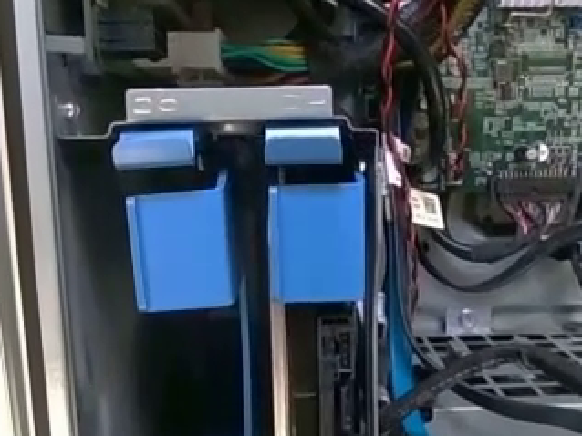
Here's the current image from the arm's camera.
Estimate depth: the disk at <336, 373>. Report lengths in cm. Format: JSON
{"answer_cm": 16.7}
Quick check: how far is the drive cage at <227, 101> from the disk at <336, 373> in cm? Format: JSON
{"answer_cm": 6.6}
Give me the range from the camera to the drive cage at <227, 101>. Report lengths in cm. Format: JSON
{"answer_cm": 15.6}
